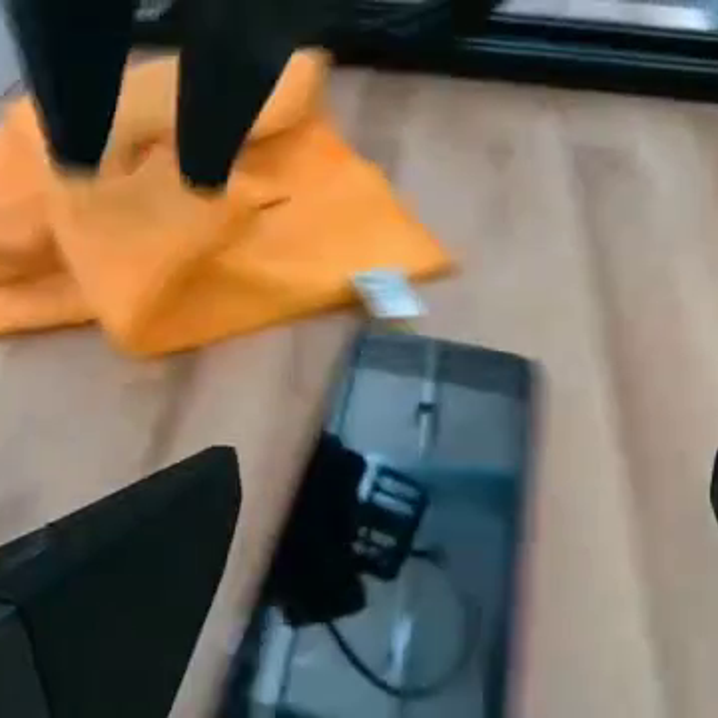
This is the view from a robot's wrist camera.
How far does the orange microfiber cloth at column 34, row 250 sit to either side of the jaws? Answer in cm.
left 15.4
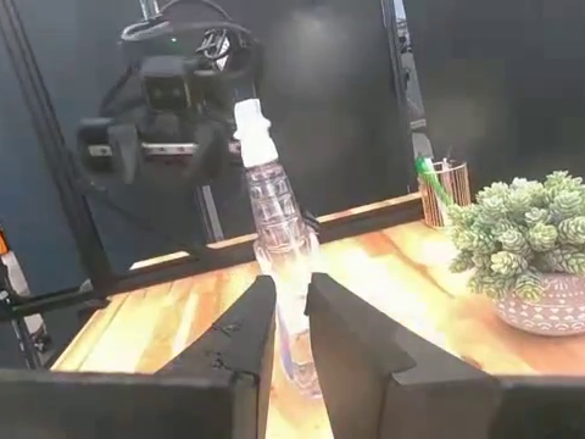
How far does the plant sit to either side of the jaws? Answer in cm.
right 22.4
